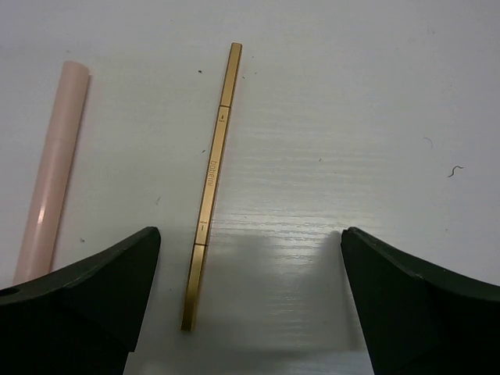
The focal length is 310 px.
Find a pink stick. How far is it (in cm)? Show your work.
Pixel: (41, 232)
Opposite edges: (38, 171), (68, 178)
Span in the image = √((68 − 38)² + (178 − 171)²) = 31 px
True span ≈ 1.6 cm
Distance from the camera = focal length × true span / span in the image = 310 × 1.6 / 31 = 16.0 cm
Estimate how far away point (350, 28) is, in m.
0.184
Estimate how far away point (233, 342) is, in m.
0.144
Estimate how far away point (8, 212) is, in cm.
15.2
